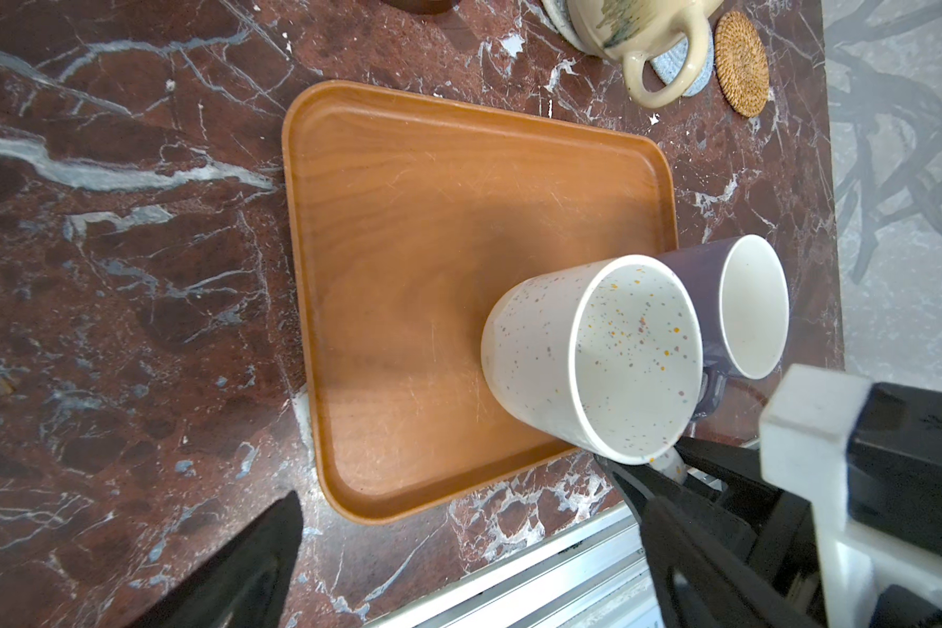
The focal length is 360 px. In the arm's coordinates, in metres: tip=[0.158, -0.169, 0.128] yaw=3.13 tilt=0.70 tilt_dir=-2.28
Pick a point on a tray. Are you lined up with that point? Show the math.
Tray: pixel (449, 199)
Spot straight below the gripper: (365, 423)
Offset right in the picture ≈ 0.050 m
Offset up in the picture ≈ 0.127 m
Picture right, in the arm's axes = (cos(yaw), sin(yaw)) = (cos(3.13), sin(3.13)) = (-1.000, 0.012)
Picture up, in the arm's axes = (-sin(yaw), cos(yaw)) = (-0.012, -1.000)
Move = offset right × picture right + offset up × picture up = 0.050 × (-1.000, 0.012) + 0.127 × (-0.012, -1.000) = (-0.052, -0.126) m
New position = tip + move = (0.158, -0.169) + (-0.052, -0.126) = (0.106, -0.295) m
Distance to move = √((-0.052)² + (-0.126)²) = 0.136 m
Lined up (within 0.02 m)? 0.136 ≥ 0.02, so no
